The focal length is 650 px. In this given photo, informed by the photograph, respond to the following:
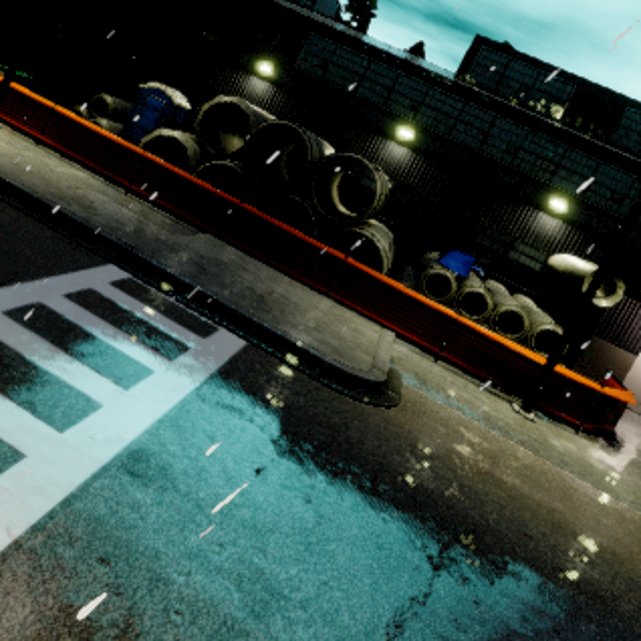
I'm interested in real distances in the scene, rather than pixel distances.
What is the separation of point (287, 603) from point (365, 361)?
23.4 feet

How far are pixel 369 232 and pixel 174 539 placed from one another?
12.9m

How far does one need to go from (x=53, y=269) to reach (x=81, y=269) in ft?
2.14

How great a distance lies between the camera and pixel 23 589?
15.0 ft

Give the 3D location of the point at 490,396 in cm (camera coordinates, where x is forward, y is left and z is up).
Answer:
(1593, -385, -155)

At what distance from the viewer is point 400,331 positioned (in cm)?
1624

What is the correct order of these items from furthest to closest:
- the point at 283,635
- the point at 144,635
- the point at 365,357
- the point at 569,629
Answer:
the point at 365,357 → the point at 569,629 → the point at 283,635 → the point at 144,635

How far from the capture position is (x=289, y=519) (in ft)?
23.2

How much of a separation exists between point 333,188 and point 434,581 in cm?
1631

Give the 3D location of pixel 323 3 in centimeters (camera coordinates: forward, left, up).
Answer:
(4677, -31, 2480)

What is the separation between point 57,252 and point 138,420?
4650mm

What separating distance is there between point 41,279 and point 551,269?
61.0ft

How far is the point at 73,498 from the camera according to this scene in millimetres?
5576

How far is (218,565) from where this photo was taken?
585 centimetres

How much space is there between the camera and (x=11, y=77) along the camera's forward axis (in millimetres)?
16085

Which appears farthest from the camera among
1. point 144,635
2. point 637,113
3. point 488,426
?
point 637,113

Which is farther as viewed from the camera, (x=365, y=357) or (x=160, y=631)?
(x=365, y=357)

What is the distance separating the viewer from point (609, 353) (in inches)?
1036

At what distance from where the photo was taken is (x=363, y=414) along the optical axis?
10935 mm

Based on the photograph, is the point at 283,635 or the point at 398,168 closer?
the point at 283,635

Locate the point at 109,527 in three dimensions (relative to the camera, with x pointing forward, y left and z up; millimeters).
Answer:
(5527, 1736, -1617)

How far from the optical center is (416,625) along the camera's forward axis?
21.7 ft

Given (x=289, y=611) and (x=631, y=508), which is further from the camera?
(x=631, y=508)
